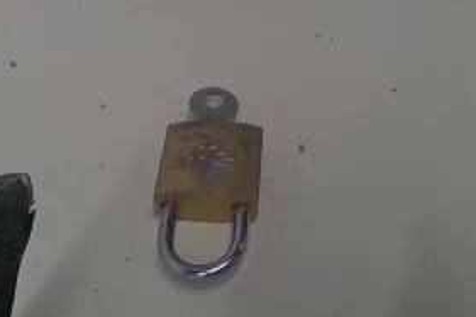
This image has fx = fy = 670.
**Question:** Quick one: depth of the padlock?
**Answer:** Approximately 15.5 cm

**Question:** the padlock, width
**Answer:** Approximately 2.3 cm

